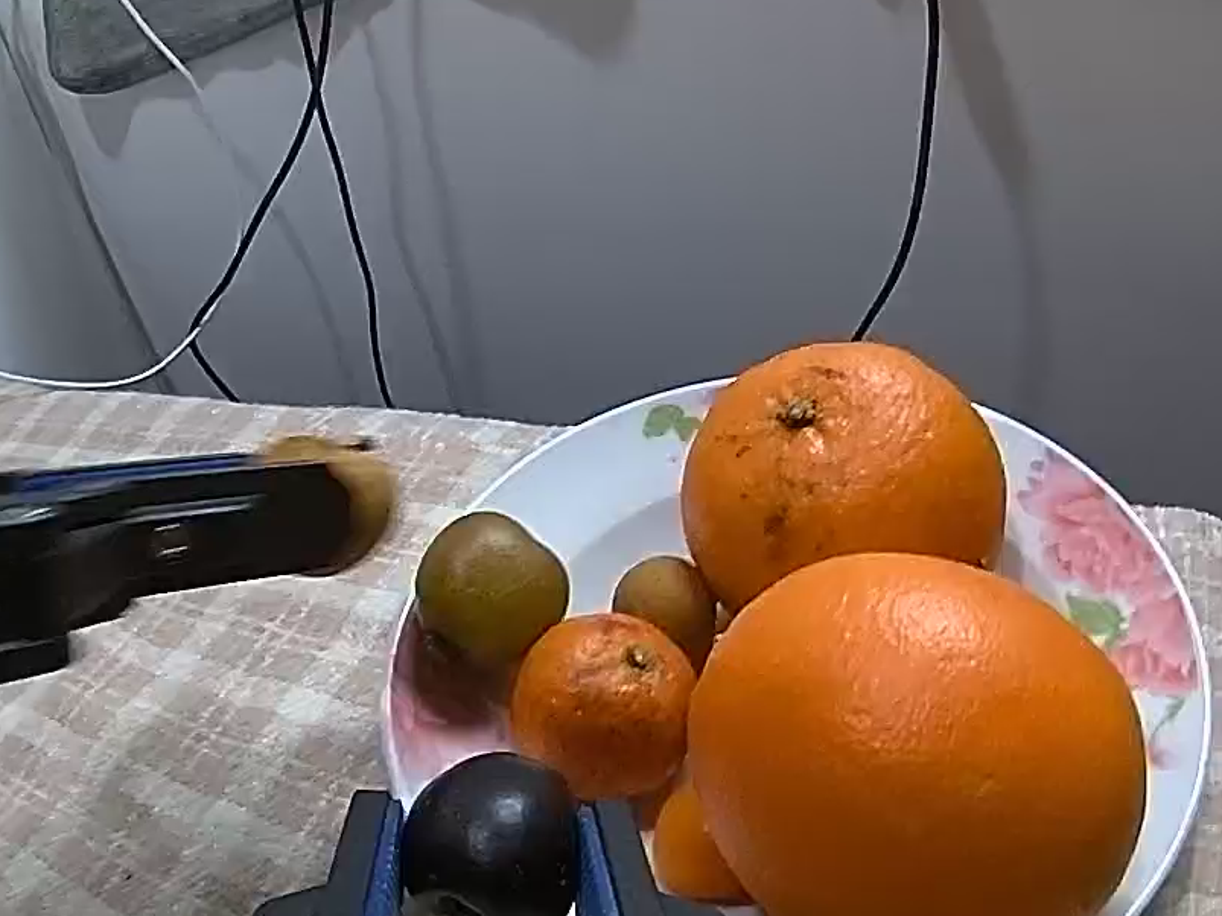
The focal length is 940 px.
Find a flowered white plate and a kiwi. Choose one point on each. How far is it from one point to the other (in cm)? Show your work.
Flowered white plate: at (594, 495), depth ≈ 23.8 cm
Kiwi: at (492, 591), depth ≈ 19.0 cm
Gap across the image ≈ 3.6 cm
Depth gap = 23.8 - 19.0 = 4.8 cm
Total distance = sqrt(gap across the image^2 + depth gap^2) = sqrt(3.6^2 + 4.8^2) = 6.0 cm
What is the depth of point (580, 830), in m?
0.11
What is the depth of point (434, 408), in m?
0.54
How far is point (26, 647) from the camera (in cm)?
9.8
